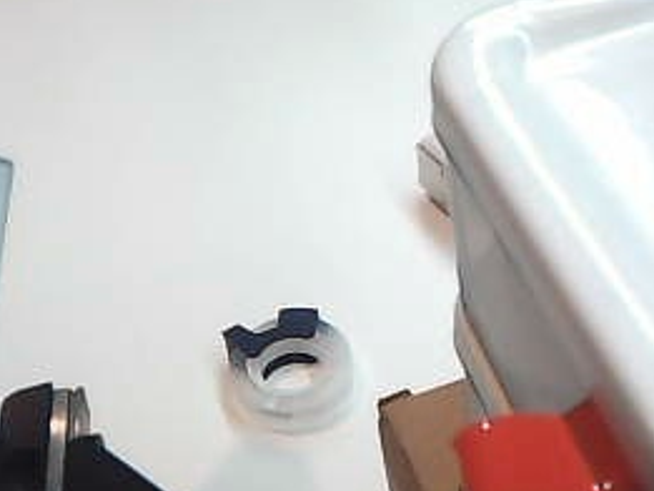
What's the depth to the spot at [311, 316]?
About 46.0 cm
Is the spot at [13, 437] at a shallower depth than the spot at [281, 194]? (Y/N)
Y
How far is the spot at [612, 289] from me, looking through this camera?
About 12.4 cm
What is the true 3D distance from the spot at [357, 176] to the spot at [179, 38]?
About 17.3 cm
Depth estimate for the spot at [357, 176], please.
About 54.7 cm
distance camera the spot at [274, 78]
About 61.9 cm
